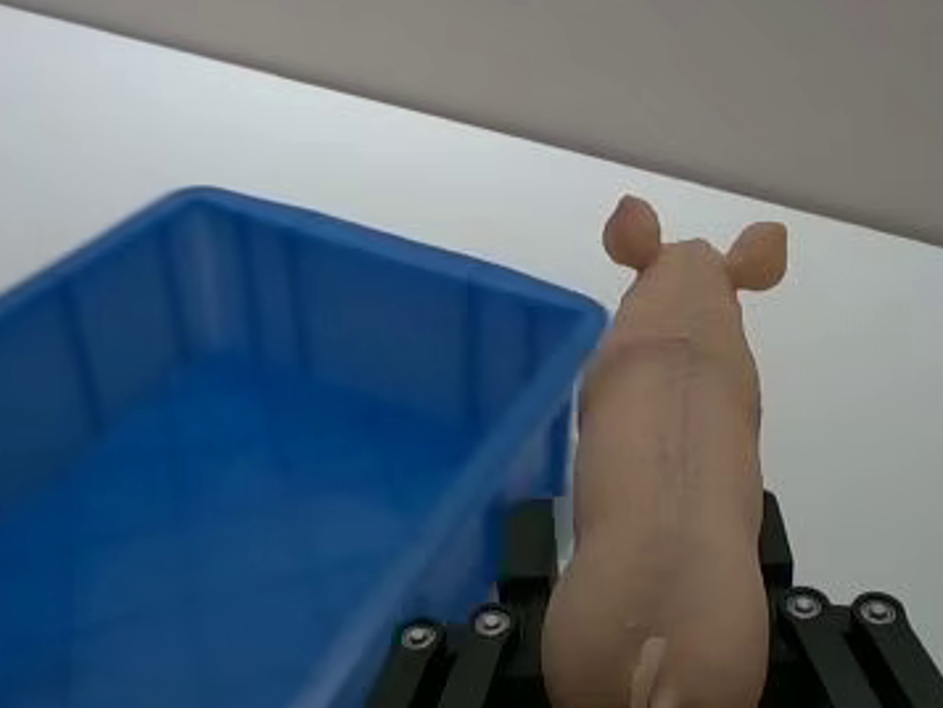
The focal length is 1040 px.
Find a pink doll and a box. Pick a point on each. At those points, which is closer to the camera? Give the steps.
Pink doll: at (661, 476), depth ≈ 14.4 cm
Box: at (91, 532), depth ≈ 33.9 cm
Compare the depths: 14.4 < 33.9
Answer: pink doll
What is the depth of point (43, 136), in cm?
57.1
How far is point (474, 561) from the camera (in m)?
0.31
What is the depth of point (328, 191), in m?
0.55
